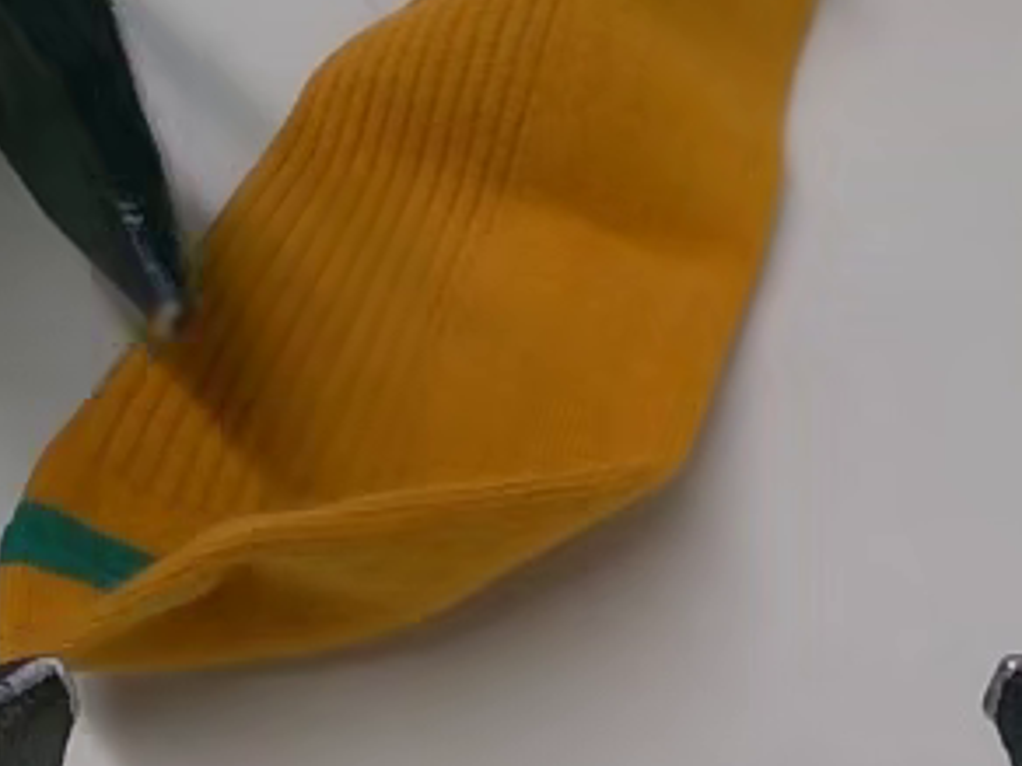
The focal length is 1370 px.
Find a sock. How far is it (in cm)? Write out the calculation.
Pixel: (477, 278)
Endpoints: (278, 137), (706, 402)
Span in pixels = sqrt((706 - 278)^2 + (402 - 137)^2) = 503 px
Actual span ≈ 7.4 cm
Distance from the camera = focal length * actual span / span in pixels = 1370 * 7.4 / 503 = 20.2 cm
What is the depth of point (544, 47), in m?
0.194
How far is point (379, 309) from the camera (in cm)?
18.6
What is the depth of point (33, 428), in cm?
19.3
